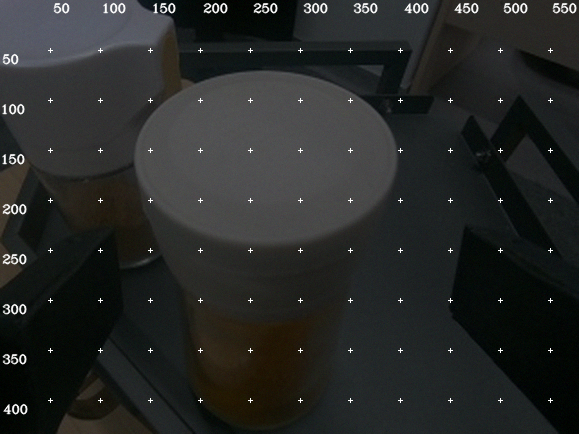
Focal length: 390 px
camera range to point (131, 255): 186 mm.
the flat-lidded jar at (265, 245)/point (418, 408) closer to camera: The flat-lidded jar at (265, 245).
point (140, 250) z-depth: 185 mm.
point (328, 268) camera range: 77 mm.
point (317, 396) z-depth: 155 mm.
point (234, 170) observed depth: 74 mm.
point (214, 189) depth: 71 mm.
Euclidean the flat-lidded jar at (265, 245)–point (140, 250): 137 mm.
